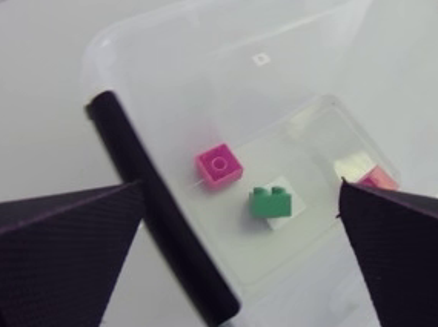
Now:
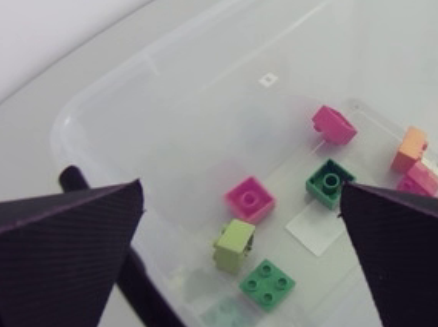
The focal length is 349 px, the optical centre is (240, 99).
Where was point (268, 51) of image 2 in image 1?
[283, 32]
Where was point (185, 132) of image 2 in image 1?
[191, 82]
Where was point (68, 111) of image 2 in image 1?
[103, 31]
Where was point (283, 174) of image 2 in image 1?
[253, 148]
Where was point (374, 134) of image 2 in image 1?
[343, 132]
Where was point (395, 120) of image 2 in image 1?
[366, 128]
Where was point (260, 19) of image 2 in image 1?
[288, 2]
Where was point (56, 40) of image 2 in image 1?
out of view
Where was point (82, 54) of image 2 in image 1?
out of view
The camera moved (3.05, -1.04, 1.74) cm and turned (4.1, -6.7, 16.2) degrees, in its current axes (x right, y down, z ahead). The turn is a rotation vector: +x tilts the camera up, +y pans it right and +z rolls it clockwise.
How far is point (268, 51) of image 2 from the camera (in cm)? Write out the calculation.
Match in image 1: (283, 32)
Lens distortion: small
Without the rotation = (283, 32) rotated by (-4.1, 6.7, -16.2) degrees = (307, 41)
Disparity in x = 307 - 268 = 39 px
Pixels from centre = 307 - 240 = 67 px
Depth = (focal length * move right - pixels from centre * move ahead) / disparity = (349 * 3.05 - 67 * 1.74) / 39 = (1064.45 - 116.58) / 39 = 947.87 / 39 = 24.3 cm
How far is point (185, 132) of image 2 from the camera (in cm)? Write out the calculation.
Match in image 1: (191, 82)
Lens distortion: small
Without the rotation = (191, 82) rotated by (-4.1, 6.7, -16.2) degrees = (232, 115)
Disparity in x = 232 - 185 = 47 px
Pixels from centre = 232 - 240 = -8 px
Depth = (focal length * move right - pixels from centre * move ahead) / disparity = (349 * 3.05 - (-8) * 1.74) / 47 = (1064.45 - (-13.92)) / 47 = 1078.37 / 47 = 22.9 cm
